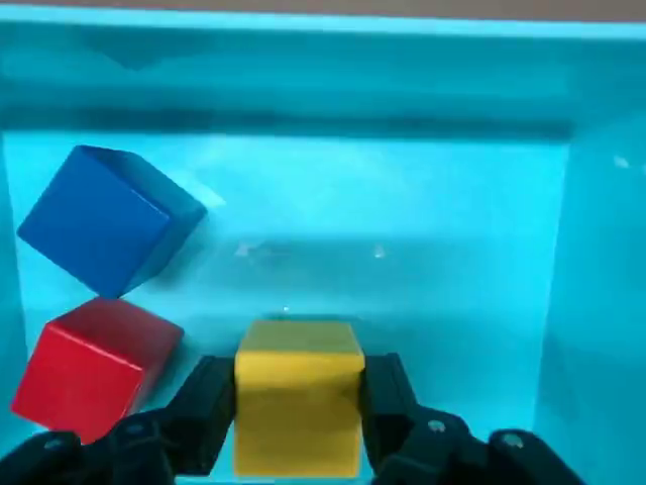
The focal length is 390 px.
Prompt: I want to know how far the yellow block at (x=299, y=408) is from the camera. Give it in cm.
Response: 13.6

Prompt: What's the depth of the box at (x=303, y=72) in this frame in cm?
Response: 14.1

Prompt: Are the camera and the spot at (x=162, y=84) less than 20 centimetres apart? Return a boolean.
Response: True

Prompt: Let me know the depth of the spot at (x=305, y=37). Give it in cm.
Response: 11.1

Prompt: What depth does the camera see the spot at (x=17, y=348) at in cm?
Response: 21.8

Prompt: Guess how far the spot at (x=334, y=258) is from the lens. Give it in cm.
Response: 21.6

